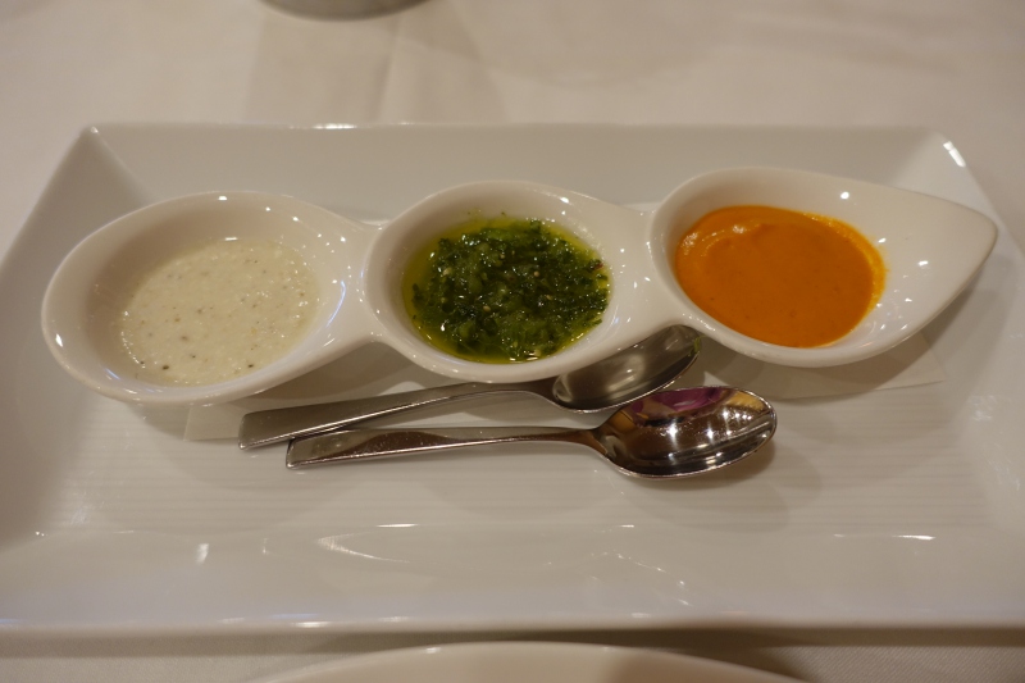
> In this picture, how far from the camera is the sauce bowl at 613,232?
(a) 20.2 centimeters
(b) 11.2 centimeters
a
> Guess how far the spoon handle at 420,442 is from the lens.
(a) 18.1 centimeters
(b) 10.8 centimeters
a
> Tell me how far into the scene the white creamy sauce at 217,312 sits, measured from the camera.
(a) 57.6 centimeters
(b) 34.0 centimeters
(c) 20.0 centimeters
c
